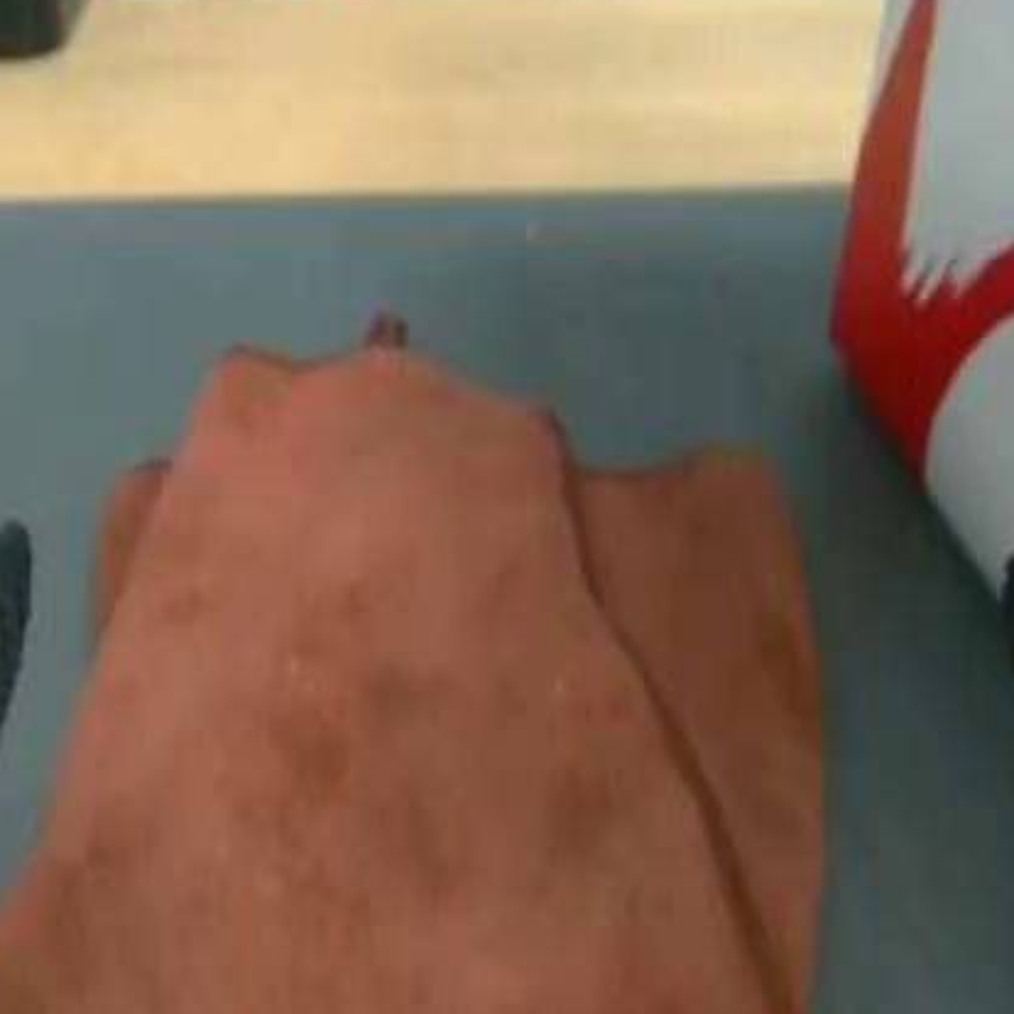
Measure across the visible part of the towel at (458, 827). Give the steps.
True size ≈ 14.3 cm
Endpoints: (44, 825), (823, 829)
Apparent size = √((823 − 44)² + (829 − 825)²) = 779 px
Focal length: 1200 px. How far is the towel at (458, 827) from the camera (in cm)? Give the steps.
Distance = focal length × true size / apparent size = 1200 × 14.3 / 779 = 22.0 cm
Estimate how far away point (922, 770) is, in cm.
24.9
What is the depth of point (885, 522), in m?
0.309
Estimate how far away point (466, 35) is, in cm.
60.9
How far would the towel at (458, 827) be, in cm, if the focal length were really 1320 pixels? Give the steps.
Distance = focal length × true size / apparent size = 1320 × 14.3 / 779 = 24.2 cm
